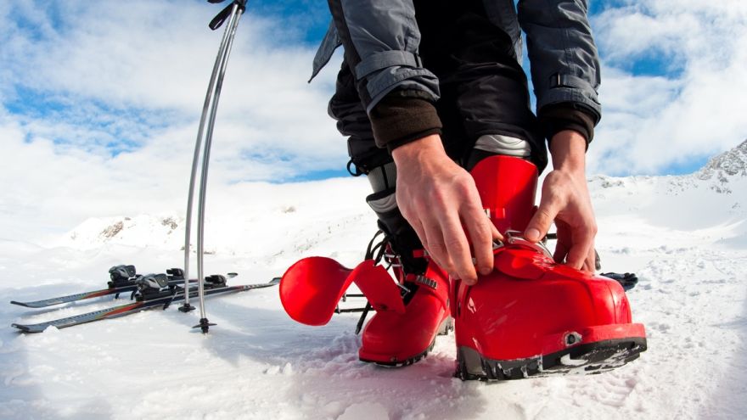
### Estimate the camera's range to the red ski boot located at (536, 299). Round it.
23 in

